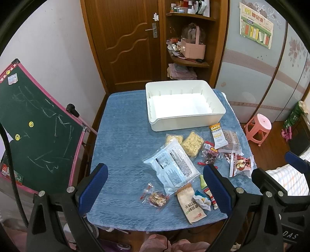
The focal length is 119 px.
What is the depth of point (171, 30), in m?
0.955
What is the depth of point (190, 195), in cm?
31.5
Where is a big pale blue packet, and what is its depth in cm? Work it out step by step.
Pixel: (172, 165)
Edge pixels: (157, 177), (188, 155)
Size in pixels = √((188 − 157)² + (177 − 155)²) = 38 px
Real size ≈ 11.7 cm
Distance = focal length × real size / size in pixels = 119 × 11.7 / 38 = 36.6 cm
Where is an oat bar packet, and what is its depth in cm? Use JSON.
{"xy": [217, 136], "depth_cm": 39.7}
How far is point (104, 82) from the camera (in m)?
1.534
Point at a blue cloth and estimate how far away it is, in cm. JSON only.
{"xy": [120, 136], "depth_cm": 47.9}
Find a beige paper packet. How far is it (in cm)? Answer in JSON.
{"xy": [188, 205], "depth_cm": 29.5}
